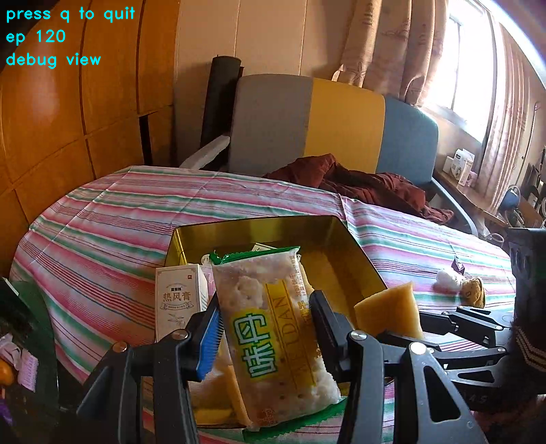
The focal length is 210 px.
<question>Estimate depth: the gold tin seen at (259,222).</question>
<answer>Approx. 337 millimetres</answer>
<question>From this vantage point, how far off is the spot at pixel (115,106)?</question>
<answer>Approx. 624 millimetres</answer>
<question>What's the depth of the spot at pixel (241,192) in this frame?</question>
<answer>Approx. 494 millimetres</answer>
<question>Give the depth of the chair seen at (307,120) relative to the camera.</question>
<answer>Approx. 870 millimetres</answer>
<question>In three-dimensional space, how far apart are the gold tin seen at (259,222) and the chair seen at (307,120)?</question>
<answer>Approx. 782 millimetres</answer>
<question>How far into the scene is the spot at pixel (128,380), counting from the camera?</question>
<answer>Approx. 50 millimetres</answer>
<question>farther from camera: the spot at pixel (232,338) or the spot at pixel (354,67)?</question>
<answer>The spot at pixel (354,67)</answer>
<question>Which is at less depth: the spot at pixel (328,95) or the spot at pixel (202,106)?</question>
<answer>The spot at pixel (328,95)</answer>
